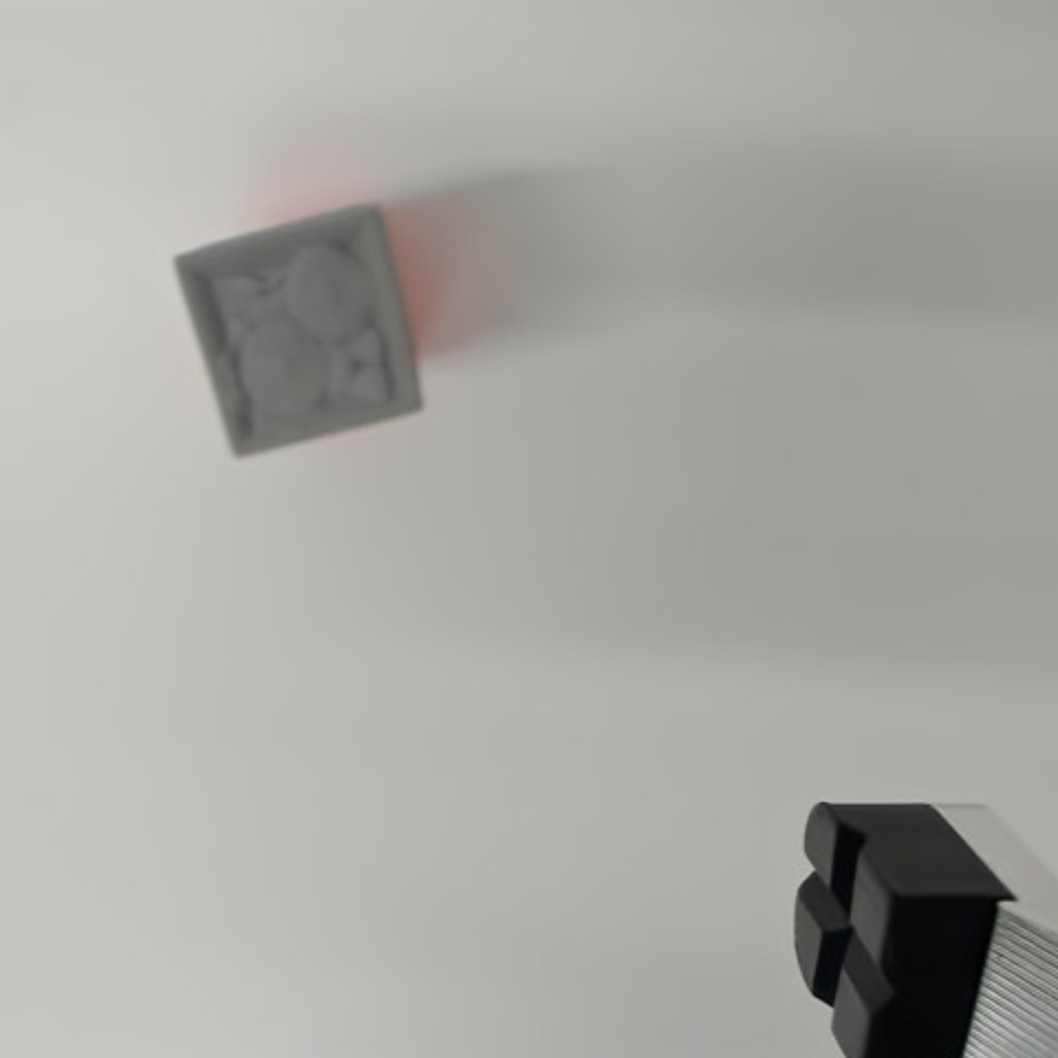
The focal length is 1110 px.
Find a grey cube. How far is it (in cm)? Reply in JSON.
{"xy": [294, 303], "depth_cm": 29.4}
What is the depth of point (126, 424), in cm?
40.9
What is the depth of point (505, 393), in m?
0.40
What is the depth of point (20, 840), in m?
0.46
